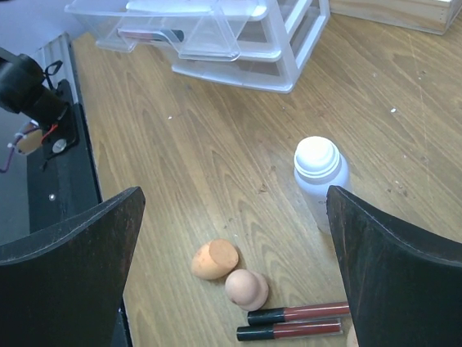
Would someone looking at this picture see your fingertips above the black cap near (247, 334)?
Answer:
yes
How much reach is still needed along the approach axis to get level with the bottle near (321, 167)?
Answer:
5.7 cm
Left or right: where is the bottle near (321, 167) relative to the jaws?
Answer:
right
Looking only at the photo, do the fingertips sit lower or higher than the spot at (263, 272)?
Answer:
higher
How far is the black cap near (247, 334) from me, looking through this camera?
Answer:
31.6 cm
